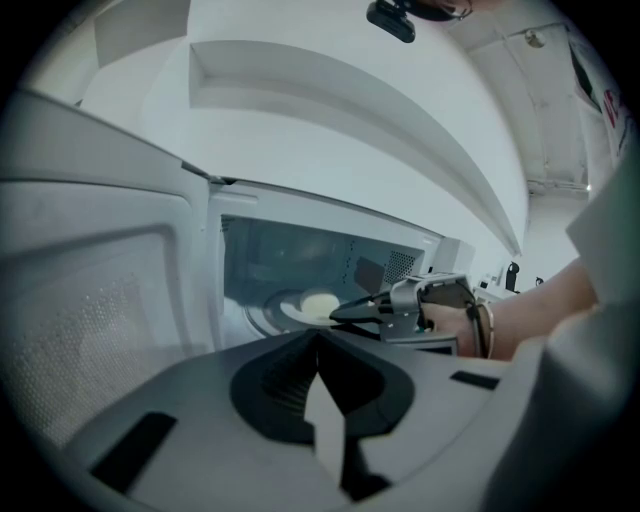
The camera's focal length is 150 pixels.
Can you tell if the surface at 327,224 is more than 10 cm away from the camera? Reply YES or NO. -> YES.
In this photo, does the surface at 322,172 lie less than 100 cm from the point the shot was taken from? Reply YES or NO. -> YES.
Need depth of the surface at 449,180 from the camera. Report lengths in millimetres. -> 648 mm.
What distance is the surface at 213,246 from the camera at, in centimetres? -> 12.6 cm.
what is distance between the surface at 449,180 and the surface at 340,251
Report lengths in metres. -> 0.817 m.
